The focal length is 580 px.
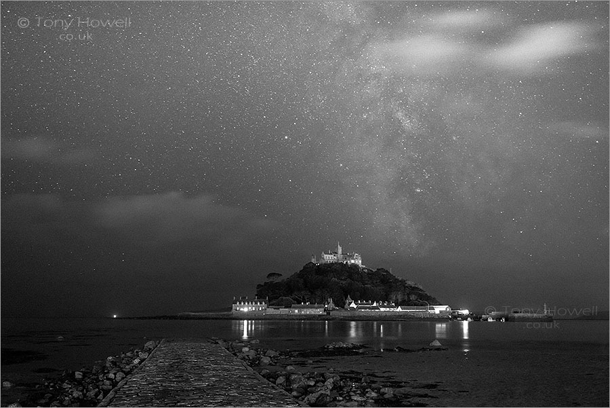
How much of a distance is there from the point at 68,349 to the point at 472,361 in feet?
108

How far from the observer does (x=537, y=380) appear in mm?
31594

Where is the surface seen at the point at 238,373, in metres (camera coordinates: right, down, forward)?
(-2.33, 5.93, 20.23)

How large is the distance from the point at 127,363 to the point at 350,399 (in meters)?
15.1

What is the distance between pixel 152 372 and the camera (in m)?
20.3

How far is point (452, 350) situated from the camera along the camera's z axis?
50344mm

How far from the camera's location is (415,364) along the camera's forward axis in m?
35.5

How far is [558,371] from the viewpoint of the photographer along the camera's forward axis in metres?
36.7

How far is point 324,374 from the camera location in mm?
25094

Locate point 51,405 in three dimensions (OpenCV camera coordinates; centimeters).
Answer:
(-784, 623, 1792)

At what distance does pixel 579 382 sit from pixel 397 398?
15124mm

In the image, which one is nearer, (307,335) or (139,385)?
(139,385)

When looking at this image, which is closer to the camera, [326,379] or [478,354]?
[326,379]

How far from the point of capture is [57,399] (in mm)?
18547

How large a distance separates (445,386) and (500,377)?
732 cm

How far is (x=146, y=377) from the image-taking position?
62.1 feet

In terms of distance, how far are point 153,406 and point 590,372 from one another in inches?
1239

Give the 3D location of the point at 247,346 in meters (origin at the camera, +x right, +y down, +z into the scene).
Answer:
(-3.96, 9.85, 40.03)

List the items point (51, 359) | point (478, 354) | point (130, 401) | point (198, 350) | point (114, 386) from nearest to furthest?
point (130, 401)
point (114, 386)
point (198, 350)
point (51, 359)
point (478, 354)

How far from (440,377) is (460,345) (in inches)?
1260

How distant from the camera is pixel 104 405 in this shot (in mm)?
14422

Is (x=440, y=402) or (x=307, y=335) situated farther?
(x=307, y=335)

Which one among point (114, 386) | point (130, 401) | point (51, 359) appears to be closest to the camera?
point (130, 401)
